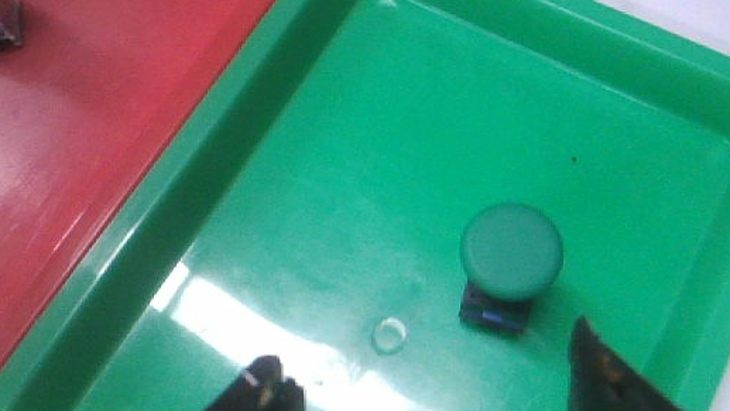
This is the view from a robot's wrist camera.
How broad is the green button (centimeters)? -> The green button: about 3.7 centimeters.
